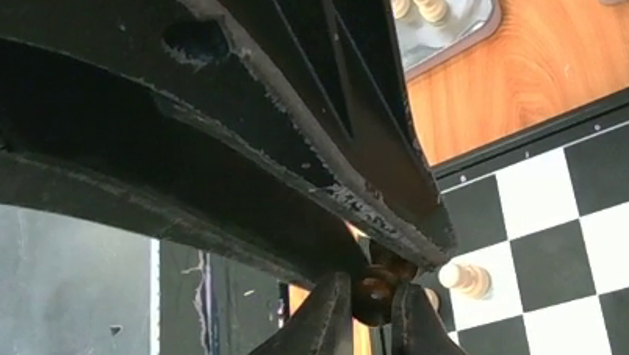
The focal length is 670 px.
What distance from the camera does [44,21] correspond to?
0.083 metres

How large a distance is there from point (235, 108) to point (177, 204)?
0.099ft

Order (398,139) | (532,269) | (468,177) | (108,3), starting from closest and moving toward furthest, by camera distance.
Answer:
(108,3) → (398,139) → (532,269) → (468,177)

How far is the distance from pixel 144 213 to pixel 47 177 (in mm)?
19

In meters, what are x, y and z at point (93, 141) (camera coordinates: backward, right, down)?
(-0.118, -0.036, -0.006)

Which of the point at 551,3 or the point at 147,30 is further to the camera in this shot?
the point at 551,3

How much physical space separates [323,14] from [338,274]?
5.5cm

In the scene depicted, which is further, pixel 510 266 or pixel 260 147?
pixel 510 266

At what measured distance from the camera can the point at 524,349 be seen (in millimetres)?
288

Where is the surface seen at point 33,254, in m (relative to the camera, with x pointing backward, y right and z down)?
(-0.646, -0.253, 0.071)

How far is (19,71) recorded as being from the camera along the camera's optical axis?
112 mm

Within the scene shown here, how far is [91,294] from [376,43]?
47.8 centimetres

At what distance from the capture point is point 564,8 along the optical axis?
1.124 ft

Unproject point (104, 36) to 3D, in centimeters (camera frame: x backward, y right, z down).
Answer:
(-8.8, -2.6, -1.7)

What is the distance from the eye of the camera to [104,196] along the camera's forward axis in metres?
0.122

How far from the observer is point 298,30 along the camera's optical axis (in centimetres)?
12.6

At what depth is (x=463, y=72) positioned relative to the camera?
0.376 m

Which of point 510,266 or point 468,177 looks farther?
point 468,177

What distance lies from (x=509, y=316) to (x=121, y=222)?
0.706 feet

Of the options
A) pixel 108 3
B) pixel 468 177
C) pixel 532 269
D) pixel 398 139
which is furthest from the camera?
pixel 468 177

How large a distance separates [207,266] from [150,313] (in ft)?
0.222

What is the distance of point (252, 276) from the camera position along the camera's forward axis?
0.449 m

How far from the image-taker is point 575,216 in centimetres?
28.8
